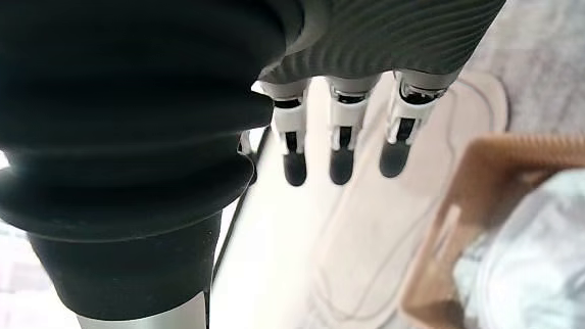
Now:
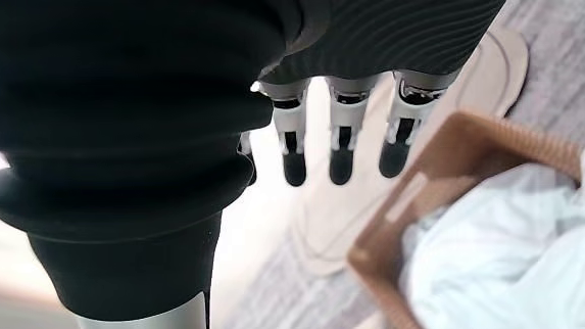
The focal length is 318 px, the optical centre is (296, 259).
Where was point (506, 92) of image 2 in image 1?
[494, 120]
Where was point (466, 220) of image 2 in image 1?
[524, 238]
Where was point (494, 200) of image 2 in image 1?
[545, 213]
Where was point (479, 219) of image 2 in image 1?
[539, 234]
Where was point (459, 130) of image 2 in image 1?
[481, 156]
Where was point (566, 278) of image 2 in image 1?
out of view
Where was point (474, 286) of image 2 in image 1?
[569, 304]
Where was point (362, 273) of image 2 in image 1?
[425, 321]
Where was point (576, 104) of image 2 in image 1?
[570, 113]
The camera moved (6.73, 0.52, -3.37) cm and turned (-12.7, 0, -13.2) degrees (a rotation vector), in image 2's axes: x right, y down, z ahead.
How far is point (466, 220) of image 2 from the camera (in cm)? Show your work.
Same point in image 1: (524, 238)
Lens distortion: small
Without the rotation = (524, 238) rotated by (12.7, 0, 13.2) degrees = (536, 221)
Disparity in x = 536 - 466 = 70 px
Pixels from centre = 536 - 296 = 240 px
Depth = (focal length · move right - pixels from centre · move ahead) / disparity = (318 · 6.73 - 240 · (-3.37)) / 70 = (2140.14 - (-808.8)) / 70 = 2948.94 / 70 = 42.1 cm
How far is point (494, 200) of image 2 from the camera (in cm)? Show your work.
Same point in image 1: (545, 213)
Lens distortion: small
Without the rotation = (545, 213) rotated by (12.7, 0, 13.2) degrees = (567, 200)
Disparity in x = 567 - 494 = 73 px
Pixels from centre = 567 - 296 = 271 px
Depth = (focal length · move right - pixels from centre · move ahead) / disparity = (318 · 6.73 - 271 · (-3.37)) / 73 = (2140.14 - (-913.27)) / 73 = 3053.41 / 73 = 41.8 cm
